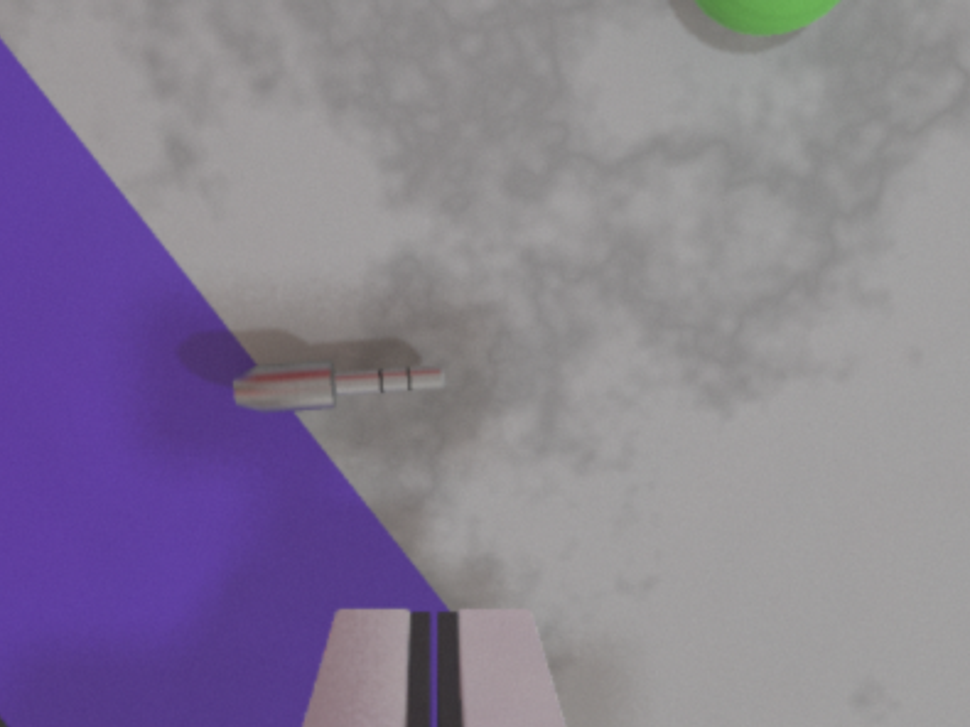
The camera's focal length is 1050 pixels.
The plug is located 175 millimeters from the end effector's fingertips.
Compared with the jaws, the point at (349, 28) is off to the left.
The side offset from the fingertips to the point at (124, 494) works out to 88 millimeters to the left.
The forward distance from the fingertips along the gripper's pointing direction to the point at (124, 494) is 184 millimeters.
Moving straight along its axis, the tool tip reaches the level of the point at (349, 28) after 187 millimeters.
